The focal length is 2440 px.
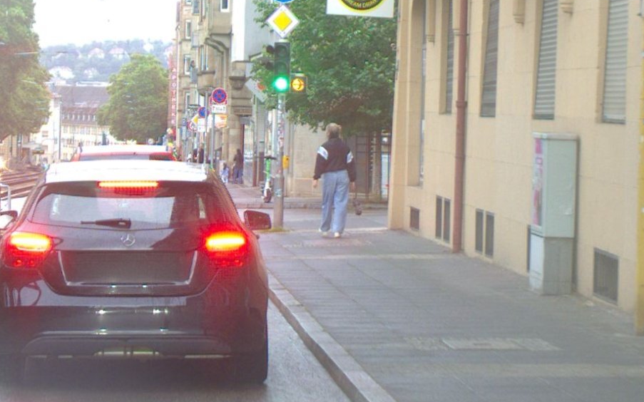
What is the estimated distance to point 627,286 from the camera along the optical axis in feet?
72.9

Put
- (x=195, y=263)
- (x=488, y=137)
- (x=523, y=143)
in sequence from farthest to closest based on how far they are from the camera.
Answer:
1. (x=488, y=137)
2. (x=523, y=143)
3. (x=195, y=263)

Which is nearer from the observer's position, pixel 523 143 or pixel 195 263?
pixel 195 263

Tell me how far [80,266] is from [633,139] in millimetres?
8161

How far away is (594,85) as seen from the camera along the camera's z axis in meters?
23.8

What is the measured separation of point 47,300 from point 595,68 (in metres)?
10.1

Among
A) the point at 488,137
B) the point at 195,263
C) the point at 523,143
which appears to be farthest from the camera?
the point at 488,137

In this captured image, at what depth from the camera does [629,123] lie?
22.3 meters

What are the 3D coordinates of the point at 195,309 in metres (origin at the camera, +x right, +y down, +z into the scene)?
(-0.77, 0.66, 14.80)

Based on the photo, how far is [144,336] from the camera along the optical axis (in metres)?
14.6

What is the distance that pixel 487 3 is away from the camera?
1231 inches

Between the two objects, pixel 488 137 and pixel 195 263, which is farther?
pixel 488 137

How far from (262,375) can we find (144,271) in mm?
973

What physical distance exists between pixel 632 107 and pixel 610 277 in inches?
62.6

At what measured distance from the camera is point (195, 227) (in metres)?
14.8

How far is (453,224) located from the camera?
35.1 metres

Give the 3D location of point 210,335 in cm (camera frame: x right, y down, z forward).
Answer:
(-67, 81, 1469)

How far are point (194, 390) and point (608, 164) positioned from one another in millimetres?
8605

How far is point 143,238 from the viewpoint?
14755 mm

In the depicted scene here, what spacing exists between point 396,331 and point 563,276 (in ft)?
15.6

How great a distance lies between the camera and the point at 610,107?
22.7m

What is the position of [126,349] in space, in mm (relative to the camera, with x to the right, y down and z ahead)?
(-1181, 895, 14764)
